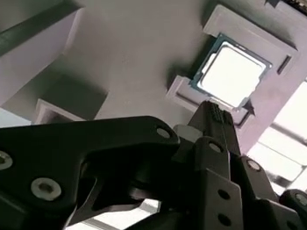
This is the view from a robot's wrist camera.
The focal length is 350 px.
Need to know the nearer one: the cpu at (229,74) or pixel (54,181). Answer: pixel (54,181)
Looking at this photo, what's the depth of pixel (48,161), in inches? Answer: 3.3in
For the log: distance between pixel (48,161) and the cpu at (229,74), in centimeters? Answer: 15.0cm
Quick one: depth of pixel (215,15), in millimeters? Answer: 199mm
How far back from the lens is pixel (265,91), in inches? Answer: 8.9in
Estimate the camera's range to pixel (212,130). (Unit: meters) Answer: 0.146m
